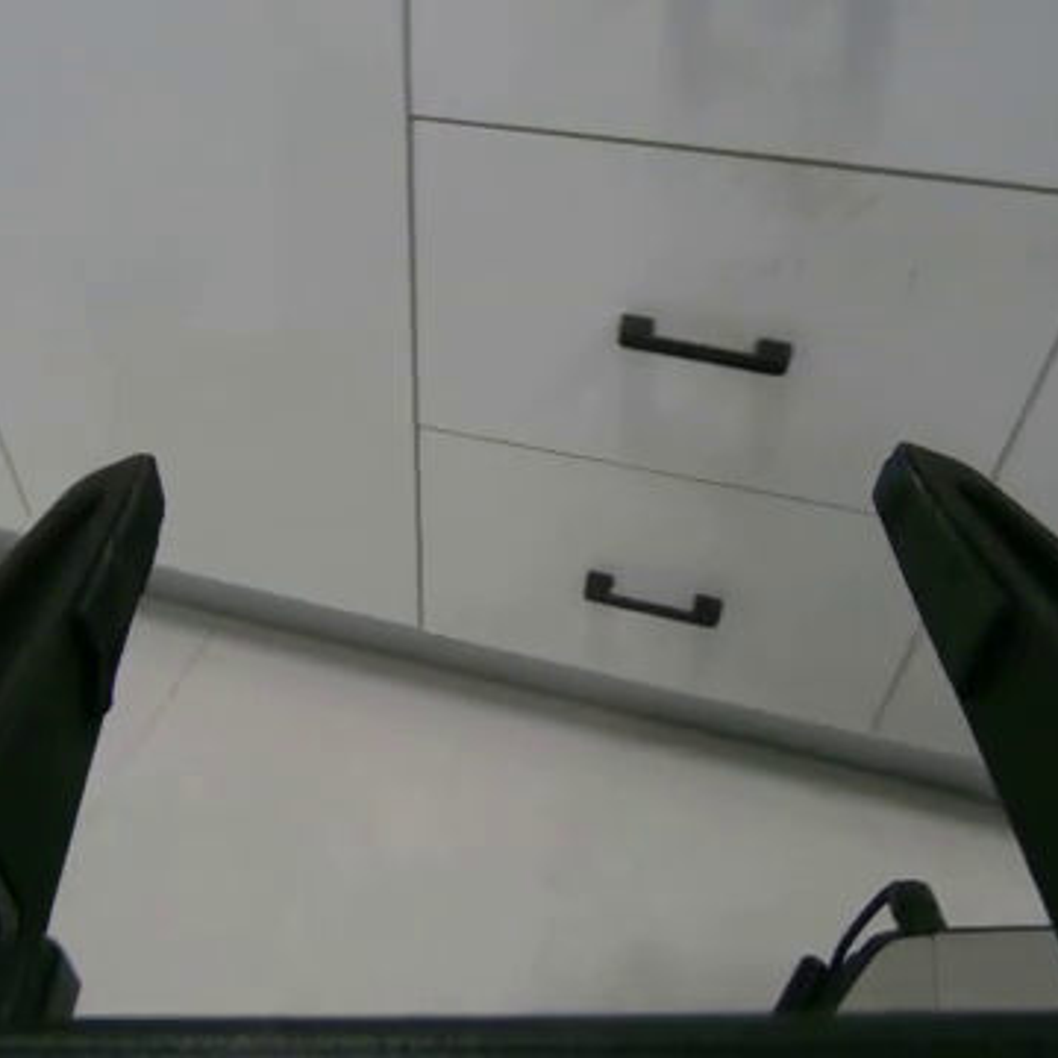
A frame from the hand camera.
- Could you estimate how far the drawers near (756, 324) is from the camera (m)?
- 0.561 metres.
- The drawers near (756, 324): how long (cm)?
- 36.2 centimetres.
